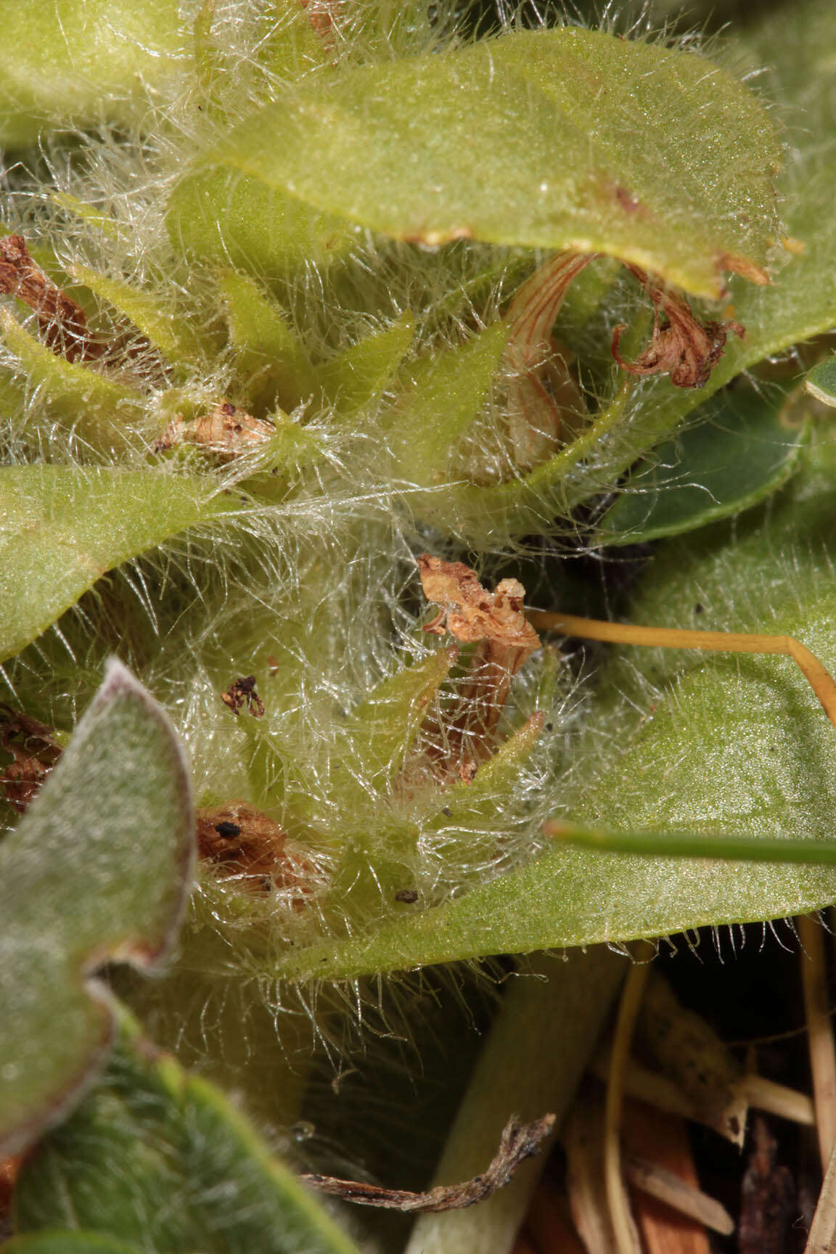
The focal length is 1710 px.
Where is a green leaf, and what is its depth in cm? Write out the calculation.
Position in the image: (535, 152)
Edges: (234, 132), (776, 167)
Span in the image = sqrt((776 - 234)^2 + (167 - 132)^2) = 543 px
True span ≈ 1.5 cm
Distance from the camera = focal length * true span / span in the image = 1710 * 1.5 / 543 = 4.7 cm
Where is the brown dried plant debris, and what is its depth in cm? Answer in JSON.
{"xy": [450, 1193], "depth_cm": 5.4}
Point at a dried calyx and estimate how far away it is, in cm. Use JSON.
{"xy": [488, 656], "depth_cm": 5.8}
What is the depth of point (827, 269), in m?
0.063
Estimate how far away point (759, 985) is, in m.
0.066
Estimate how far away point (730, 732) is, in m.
0.057
